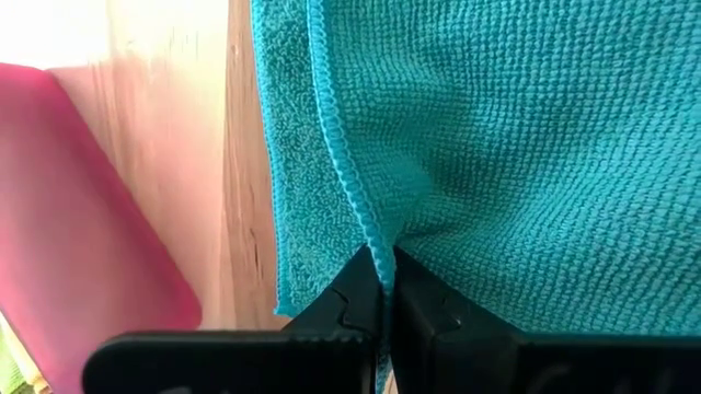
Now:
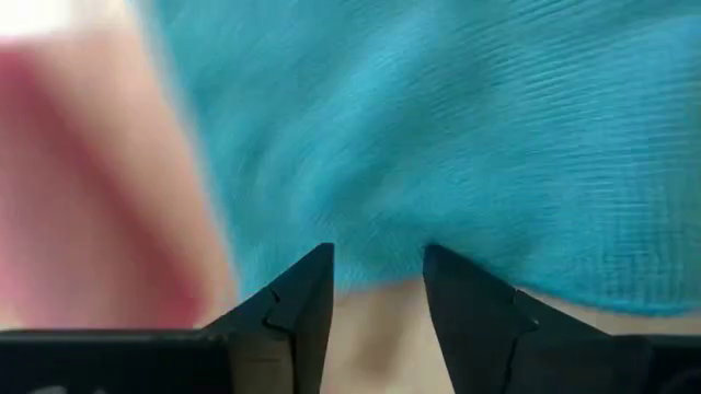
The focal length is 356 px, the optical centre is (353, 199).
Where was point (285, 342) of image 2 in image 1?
on the gripper
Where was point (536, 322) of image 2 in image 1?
on the gripper
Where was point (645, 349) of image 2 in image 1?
on the gripper
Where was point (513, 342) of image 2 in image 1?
on the gripper
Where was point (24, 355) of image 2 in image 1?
on the gripper
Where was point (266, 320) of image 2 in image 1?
on the gripper
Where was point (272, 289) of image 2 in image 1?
on the gripper
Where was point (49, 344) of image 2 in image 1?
on the gripper
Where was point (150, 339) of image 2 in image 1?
on the gripper
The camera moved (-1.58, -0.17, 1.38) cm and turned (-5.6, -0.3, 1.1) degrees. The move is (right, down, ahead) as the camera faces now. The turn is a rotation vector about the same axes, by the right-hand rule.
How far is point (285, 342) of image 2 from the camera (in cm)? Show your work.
In image 1: it moves with the camera, so can't triangulate
Depth by eye ≈ 5.4 cm
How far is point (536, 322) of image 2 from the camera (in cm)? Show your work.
In image 1: it moves with the camera, so can't triangulate
Depth by eye ≈ 6.1 cm
